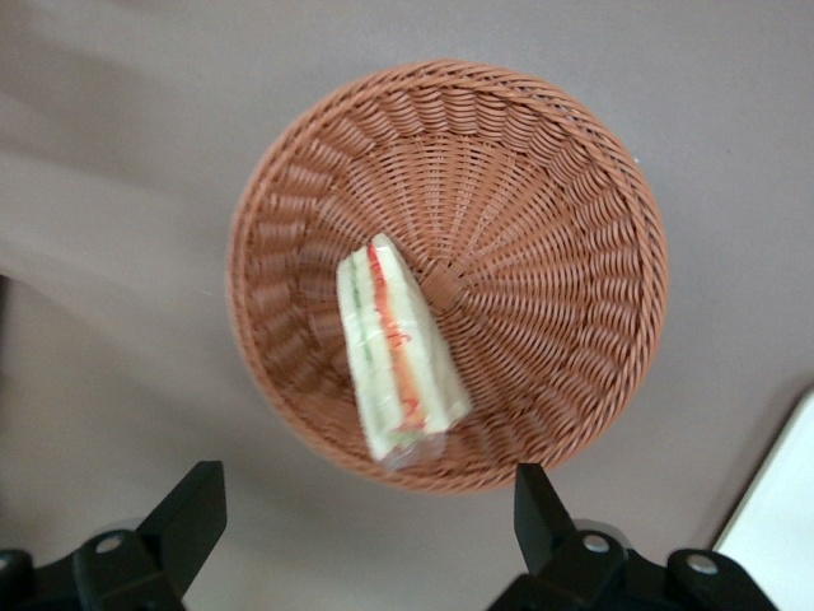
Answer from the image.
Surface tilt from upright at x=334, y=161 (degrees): 31°
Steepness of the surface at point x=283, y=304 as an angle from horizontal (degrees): 53°
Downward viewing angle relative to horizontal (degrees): 75°
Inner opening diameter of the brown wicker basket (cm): 27.5 centimeters
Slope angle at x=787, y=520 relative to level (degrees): 0°
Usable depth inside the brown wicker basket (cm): 4.5 centimeters
